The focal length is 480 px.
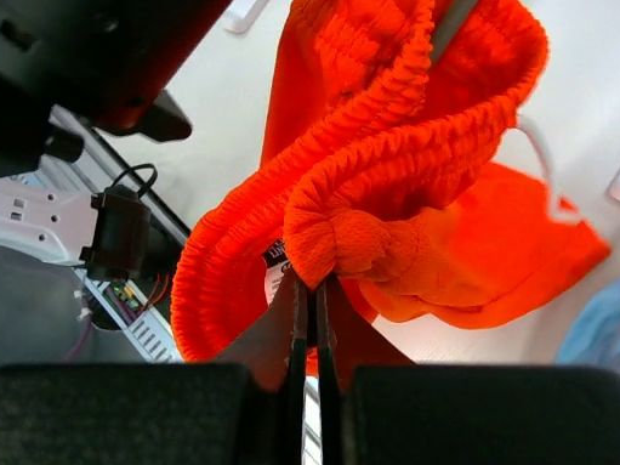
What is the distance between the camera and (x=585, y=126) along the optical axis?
51.5 cm

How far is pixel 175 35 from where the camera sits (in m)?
0.10

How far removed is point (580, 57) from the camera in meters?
0.53

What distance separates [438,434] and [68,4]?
9.5cm

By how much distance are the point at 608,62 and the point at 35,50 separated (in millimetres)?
609

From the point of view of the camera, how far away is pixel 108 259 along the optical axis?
0.44 m

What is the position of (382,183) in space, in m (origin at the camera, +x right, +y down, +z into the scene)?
(0.023, -0.015, 0.147)

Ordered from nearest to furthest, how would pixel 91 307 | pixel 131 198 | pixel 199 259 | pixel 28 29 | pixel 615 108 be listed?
pixel 28 29, pixel 199 259, pixel 131 198, pixel 615 108, pixel 91 307

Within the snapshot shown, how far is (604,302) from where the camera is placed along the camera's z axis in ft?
1.18

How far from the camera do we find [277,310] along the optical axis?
0.357ft

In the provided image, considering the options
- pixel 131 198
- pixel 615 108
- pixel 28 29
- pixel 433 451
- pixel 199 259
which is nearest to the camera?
pixel 433 451

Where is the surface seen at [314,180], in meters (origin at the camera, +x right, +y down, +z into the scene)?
(0.001, -0.015, 0.136)

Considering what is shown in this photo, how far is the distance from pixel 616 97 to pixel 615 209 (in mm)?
130

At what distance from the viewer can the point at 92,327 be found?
57.4 cm

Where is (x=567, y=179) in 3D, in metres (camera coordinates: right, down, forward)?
(0.279, -0.058, 0.506)

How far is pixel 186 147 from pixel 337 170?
502 mm

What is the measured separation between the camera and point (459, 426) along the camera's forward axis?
32 mm

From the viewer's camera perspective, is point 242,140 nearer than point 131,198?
No

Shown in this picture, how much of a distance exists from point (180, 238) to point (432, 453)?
55.8 cm

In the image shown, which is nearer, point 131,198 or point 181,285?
point 181,285

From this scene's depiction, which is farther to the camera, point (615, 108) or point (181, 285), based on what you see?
point (615, 108)

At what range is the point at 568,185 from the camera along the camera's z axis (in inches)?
19.86

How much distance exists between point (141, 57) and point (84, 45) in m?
0.01
